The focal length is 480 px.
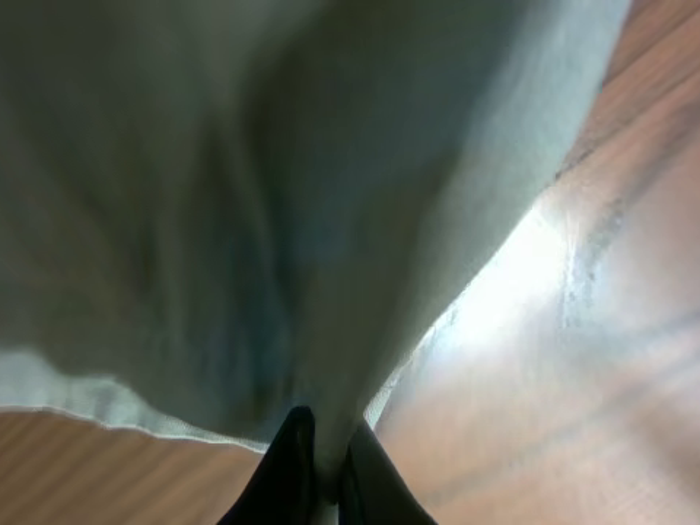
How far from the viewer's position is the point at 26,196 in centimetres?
10.2

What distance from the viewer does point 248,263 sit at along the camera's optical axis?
0.115 meters

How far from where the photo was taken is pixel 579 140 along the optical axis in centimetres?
11.5

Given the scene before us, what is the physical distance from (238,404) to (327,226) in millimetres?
57

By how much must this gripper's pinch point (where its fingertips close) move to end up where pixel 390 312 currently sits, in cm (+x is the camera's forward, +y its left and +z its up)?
(3.4, -1.6, 2.0)

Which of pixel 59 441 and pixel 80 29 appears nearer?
pixel 80 29

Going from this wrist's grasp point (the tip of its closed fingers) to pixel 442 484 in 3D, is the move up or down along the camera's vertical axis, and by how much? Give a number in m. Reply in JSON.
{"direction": "down", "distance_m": 0.041}

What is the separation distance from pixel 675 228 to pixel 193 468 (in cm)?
15.3

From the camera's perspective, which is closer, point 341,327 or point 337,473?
point 337,473

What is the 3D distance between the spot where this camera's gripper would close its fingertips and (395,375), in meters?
0.046

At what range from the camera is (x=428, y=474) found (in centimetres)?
15.7

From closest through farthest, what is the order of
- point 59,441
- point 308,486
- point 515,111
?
point 308,486 → point 515,111 → point 59,441

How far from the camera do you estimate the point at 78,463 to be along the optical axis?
135 millimetres

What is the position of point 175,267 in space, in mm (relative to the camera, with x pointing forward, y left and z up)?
(113, 42, -1)

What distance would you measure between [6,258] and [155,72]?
2.24 inches

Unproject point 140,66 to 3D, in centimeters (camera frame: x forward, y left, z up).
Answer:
(9.3, 4.2, 4.0)

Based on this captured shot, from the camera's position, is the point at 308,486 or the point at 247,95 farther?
the point at 247,95

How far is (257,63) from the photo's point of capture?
9.7 centimetres

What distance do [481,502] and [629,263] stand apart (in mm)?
96

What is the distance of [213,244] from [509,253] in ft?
0.249

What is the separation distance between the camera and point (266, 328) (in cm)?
12.2

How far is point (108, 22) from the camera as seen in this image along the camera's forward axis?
0.290 ft

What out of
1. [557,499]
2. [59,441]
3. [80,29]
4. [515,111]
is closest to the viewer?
[80,29]

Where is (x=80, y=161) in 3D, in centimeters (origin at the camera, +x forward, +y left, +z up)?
(10.0, 5.9, 2.2)

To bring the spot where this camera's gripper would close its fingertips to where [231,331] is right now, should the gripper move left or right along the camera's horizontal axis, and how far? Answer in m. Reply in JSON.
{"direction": "left", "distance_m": 0.025}

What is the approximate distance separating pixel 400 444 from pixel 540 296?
0.062 m

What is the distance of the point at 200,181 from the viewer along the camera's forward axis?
106mm
